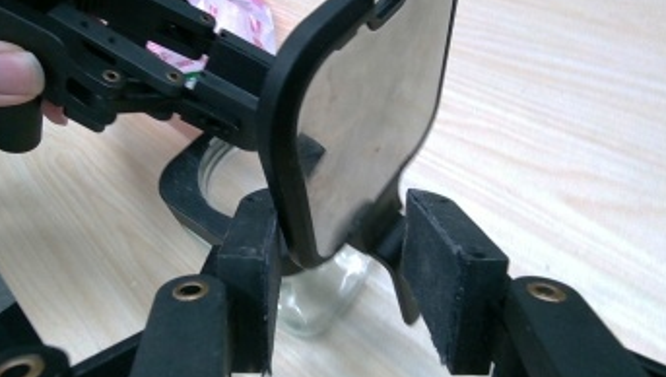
- point (472, 173) behind the raised lid @ (364, 100) (depth): 0.166 m
- depth at point (494, 218): 0.235 m
- which nearer point (585, 94) vs point (476, 241): point (476, 241)
- point (476, 241) ↔ point (472, 173) distance: 0.186 m
- point (663, 243) z-depth: 0.218 m
- point (214, 131) observed depth: 0.166 m
